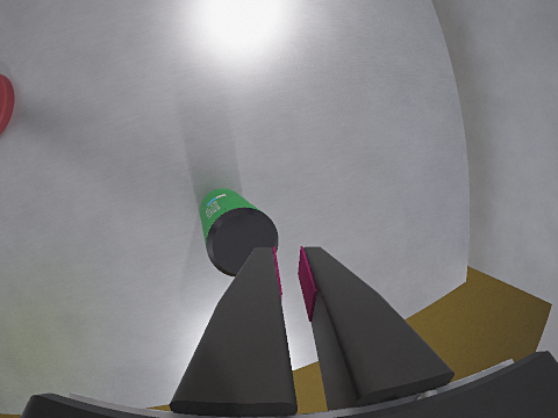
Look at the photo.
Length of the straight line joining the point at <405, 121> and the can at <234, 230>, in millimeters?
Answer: Approximately 322 mm
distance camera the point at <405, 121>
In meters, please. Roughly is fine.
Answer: Approximately 0.38 m
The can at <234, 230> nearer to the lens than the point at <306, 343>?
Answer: Yes
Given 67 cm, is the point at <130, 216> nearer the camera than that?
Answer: Yes
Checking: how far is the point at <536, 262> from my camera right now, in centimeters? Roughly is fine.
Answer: Approximately 38 cm
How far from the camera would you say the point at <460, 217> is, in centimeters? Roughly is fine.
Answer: Approximately 46 cm
